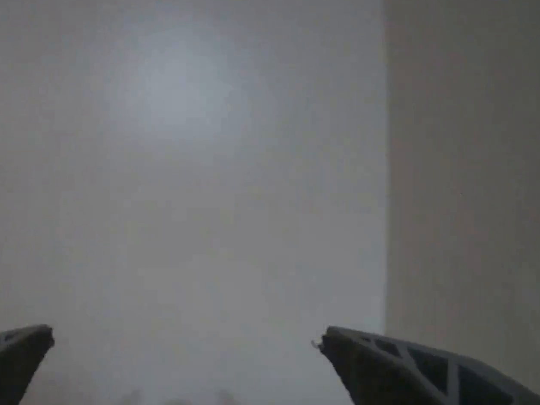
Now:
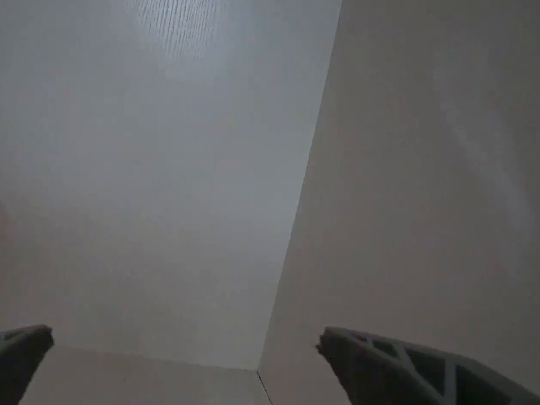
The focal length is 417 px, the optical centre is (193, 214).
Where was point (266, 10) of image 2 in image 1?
[317, 188]
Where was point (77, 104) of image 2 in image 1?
[150, 314]
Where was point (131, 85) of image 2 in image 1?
[199, 286]
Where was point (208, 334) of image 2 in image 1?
out of view
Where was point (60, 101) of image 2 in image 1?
[133, 314]
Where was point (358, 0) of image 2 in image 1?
[409, 167]
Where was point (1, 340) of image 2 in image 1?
on the gripper
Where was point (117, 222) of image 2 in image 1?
out of view
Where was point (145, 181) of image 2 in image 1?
[228, 374]
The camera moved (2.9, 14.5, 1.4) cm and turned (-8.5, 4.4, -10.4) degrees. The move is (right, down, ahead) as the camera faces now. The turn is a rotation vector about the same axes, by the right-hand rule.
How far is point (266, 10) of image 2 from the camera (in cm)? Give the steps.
In image 1: (317, 188)
Lens distortion: too large to triangulate
Depth ~ 43.1 cm
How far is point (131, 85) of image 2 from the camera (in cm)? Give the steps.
In image 1: (199, 286)
Lens distortion: small
With the camera's turn undone = (199, 286) rotated by (8.5, -4.4, 10.4) degrees = (160, 221)
Parallax in y = 221 - 85 = 136 px
Pixels from centre = 221 - 214 = 7 px
Depth = (focal length * move down - pixels from centre * move ahead) / parallax = (417 * 14.5 - 7 * 1.4) / 136 = (6046.5 - 9.8) / 136 = 6036.7 / 136 = 44.4 cm
